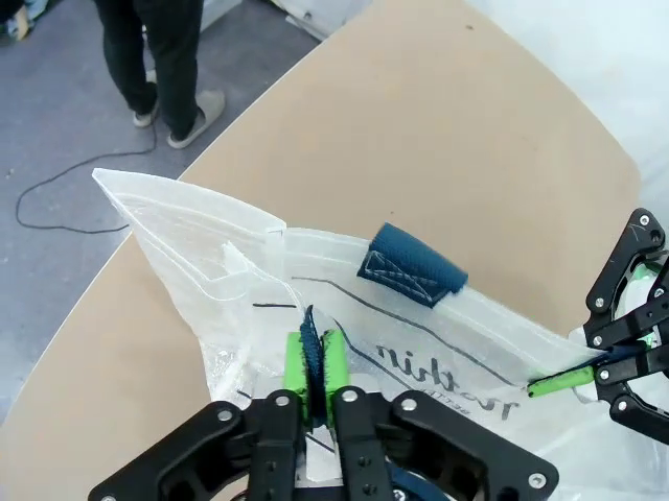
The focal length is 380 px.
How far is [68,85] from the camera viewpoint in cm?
130.2

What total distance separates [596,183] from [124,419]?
2.504 ft

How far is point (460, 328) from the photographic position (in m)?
0.176

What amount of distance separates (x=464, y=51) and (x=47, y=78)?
1.816 metres

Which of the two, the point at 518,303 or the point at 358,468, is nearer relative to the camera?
the point at 358,468

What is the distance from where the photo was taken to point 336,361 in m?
0.127

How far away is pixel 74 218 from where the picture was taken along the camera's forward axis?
3.913ft

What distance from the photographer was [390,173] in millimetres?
442

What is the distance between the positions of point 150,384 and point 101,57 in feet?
5.707

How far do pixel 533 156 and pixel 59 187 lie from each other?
1.555 meters

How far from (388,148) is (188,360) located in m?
0.332

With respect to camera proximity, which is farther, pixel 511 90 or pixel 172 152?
pixel 172 152

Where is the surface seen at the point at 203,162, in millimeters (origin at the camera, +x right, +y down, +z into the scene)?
(-143, -103, 391)

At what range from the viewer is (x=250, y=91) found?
1473 millimetres

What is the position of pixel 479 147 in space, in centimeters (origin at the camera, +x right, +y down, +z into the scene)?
(20.3, -15.1, 48.9)

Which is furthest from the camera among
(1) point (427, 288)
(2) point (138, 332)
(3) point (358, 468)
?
(2) point (138, 332)

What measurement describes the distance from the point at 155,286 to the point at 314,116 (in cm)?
26.8

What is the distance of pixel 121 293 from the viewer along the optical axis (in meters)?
0.339

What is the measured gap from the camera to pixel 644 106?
0.888 meters

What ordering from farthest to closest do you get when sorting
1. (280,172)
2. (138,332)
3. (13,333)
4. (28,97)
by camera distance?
(28,97)
(13,333)
(280,172)
(138,332)

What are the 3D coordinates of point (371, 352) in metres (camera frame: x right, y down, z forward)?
(0.020, 0.051, 0.194)

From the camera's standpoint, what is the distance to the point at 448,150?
474 mm

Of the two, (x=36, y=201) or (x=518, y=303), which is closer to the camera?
(x=518, y=303)
